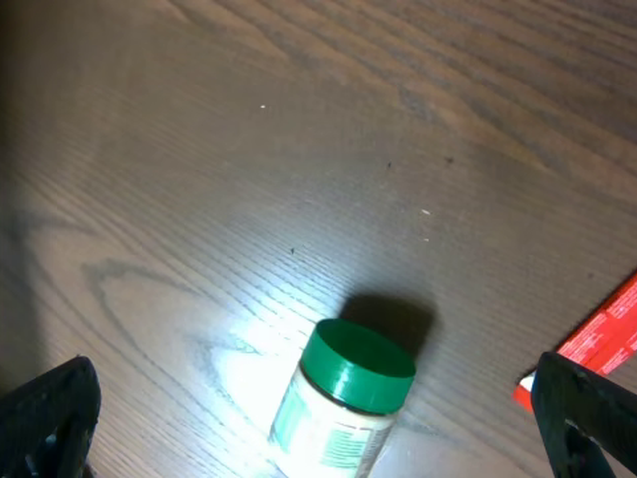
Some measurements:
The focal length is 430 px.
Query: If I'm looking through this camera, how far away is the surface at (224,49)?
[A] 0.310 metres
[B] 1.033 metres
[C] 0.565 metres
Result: A
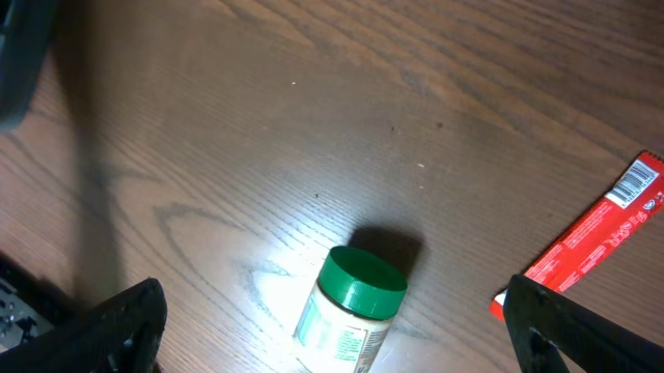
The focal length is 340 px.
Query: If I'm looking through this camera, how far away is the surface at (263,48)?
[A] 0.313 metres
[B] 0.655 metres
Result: A
